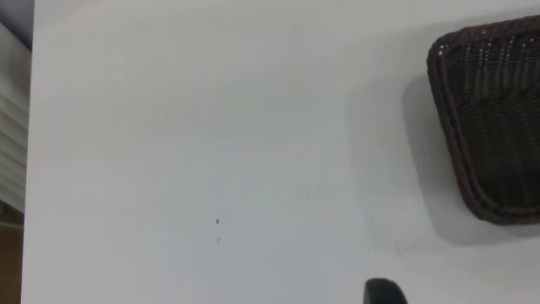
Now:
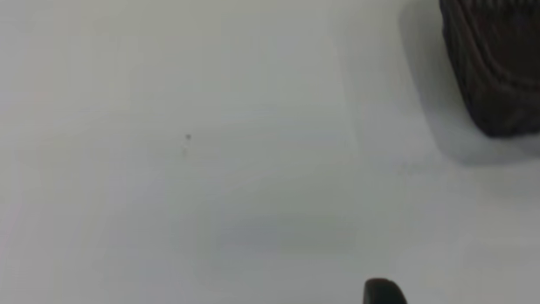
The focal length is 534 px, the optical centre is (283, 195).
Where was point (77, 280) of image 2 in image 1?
out of view
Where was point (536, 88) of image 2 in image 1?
[513, 216]
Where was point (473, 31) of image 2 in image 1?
[462, 157]
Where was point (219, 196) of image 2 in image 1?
[245, 276]
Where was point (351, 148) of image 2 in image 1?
[357, 230]
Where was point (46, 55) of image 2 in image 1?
[85, 139]
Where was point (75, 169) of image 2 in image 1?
[122, 253]
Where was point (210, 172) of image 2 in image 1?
[236, 254]
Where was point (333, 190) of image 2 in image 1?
[342, 270]
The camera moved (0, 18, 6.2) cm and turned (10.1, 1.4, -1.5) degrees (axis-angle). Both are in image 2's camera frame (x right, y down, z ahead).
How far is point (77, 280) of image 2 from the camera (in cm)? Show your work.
In image 1: out of view, so can't triangulate
Depth by eye ≈ 44.1 cm
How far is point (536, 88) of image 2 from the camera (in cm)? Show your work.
In image 1: (513, 216)
Lens distortion: small
Without the rotation = (513, 216) rotated by (-10.1, -1.4, 1.5) degrees = (501, 317)
Disparity in y = 317 - 88 = 229 px
Pixels from centre = 317 - 195 = 122 px
Depth = (focal length · move down - pixels from centre · move ahead) / disparity = (534 · 18 - 122 · 6.2) / 229 = (9612 - 756.4) / 229 = 8855.6 / 229 = 38.7 cm
